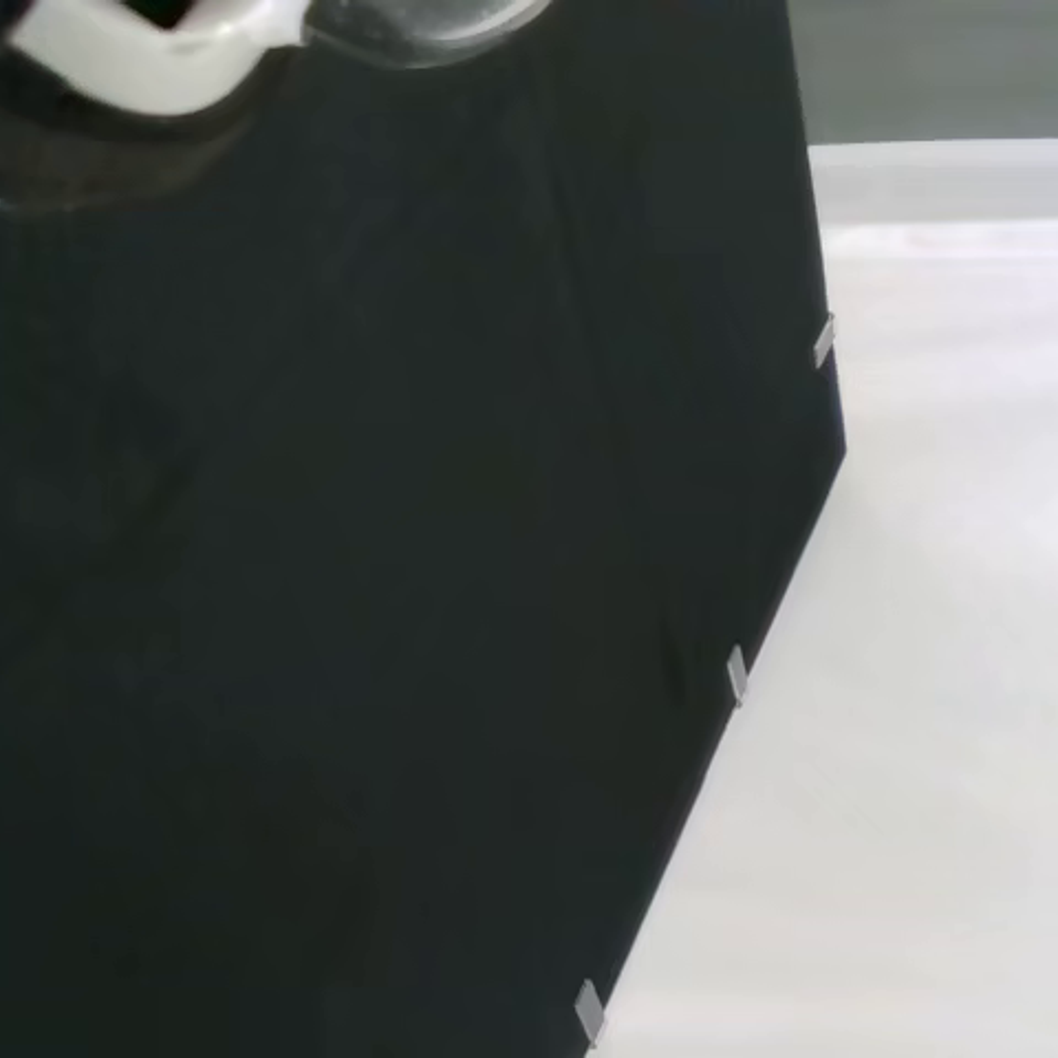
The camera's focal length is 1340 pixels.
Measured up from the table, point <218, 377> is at 0 millimeters.
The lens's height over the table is 308 millimeters.
